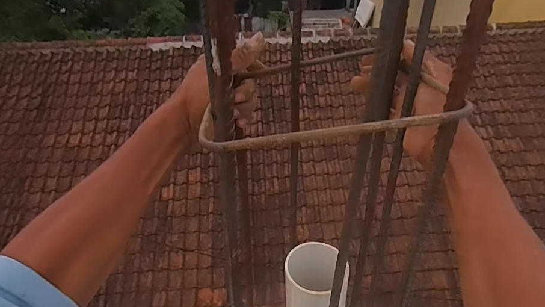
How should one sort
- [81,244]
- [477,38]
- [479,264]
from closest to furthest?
[477,38] < [479,264] < [81,244]

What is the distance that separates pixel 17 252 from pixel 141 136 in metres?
0.14

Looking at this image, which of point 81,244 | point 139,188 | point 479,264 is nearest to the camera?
point 479,264

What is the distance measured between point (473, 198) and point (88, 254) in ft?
1.09

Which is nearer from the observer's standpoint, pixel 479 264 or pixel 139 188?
pixel 479 264

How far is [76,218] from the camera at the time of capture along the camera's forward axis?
0.30 m

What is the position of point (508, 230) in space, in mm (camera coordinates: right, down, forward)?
(183, 60, 268)

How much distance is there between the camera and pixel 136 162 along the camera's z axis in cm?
34.0

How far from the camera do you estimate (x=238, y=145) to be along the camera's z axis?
0.27 metres

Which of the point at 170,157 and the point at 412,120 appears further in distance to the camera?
the point at 170,157

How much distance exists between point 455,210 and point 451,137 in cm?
7.0

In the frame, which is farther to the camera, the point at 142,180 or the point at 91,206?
the point at 142,180

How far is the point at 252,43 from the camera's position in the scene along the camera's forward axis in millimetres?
379

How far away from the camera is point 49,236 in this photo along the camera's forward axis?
0.944 ft

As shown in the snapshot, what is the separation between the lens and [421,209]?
1.023 feet

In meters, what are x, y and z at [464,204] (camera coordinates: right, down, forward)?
(0.164, 0.043, 0.296)

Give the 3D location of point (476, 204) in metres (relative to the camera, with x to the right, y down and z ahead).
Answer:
(0.171, 0.042, 0.290)

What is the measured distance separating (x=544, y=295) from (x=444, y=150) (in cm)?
11.9

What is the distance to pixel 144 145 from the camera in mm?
348

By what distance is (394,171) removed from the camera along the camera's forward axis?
1.340 feet

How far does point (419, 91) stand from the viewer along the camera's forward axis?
354 millimetres

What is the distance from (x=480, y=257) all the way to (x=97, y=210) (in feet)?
1.05

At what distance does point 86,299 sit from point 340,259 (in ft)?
0.76
